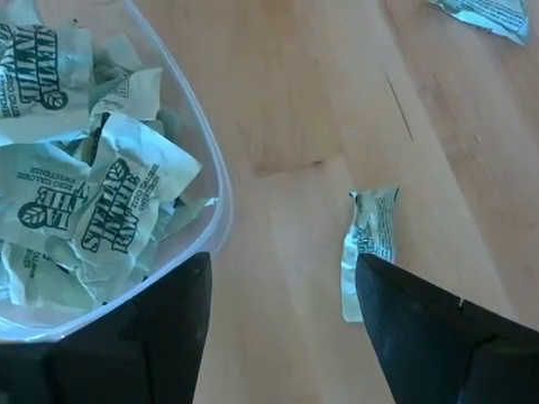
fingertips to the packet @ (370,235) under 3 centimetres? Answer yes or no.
no
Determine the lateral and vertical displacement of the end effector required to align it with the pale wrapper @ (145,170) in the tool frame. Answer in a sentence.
Aligning the claw with the pale wrapper @ (145,170) in the gripper's own frame takes 0.046 metres to the left and 0.025 metres up.
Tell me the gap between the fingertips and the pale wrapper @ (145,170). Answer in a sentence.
The pale wrapper @ (145,170) lies roughly 0.056 metres from the fingertips.
